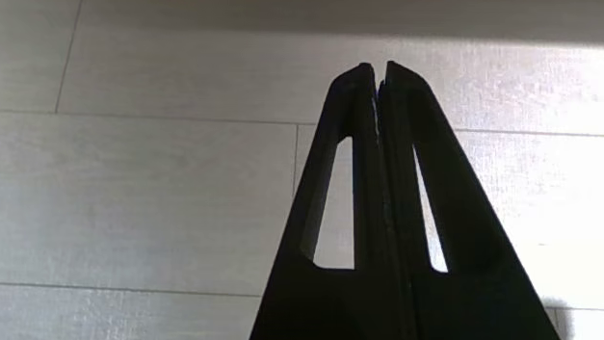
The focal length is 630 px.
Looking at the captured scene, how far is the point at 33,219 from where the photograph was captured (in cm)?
70.8

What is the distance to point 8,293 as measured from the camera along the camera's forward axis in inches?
27.08

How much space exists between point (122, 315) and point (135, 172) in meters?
0.154

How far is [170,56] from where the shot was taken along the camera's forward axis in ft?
2.494

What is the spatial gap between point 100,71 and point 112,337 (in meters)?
0.306

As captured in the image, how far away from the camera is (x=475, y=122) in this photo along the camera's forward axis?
28.53 inches

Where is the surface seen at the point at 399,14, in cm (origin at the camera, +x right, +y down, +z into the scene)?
(12.3, -19.5, 76.7)

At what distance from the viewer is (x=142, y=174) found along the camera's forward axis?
71.9cm

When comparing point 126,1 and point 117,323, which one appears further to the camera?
point 126,1

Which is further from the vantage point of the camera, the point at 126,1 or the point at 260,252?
the point at 126,1

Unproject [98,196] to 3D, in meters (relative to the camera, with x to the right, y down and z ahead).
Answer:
(-0.225, 0.028, 0.713)

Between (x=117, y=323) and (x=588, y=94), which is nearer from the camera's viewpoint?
(x=117, y=323)

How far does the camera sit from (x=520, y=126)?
2.367ft

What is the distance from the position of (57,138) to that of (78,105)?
4.5cm

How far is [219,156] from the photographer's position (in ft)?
2.370

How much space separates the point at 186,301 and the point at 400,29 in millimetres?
403

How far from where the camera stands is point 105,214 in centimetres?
70.7

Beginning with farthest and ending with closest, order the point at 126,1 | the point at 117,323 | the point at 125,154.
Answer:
the point at 126,1 > the point at 125,154 > the point at 117,323

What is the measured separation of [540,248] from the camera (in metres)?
0.684

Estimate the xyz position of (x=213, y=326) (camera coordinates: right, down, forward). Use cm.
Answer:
(-9.0, 16.0, 67.0)

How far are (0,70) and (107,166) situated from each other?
0.187 meters

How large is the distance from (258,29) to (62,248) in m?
0.337

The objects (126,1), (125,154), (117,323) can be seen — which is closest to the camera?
(117,323)
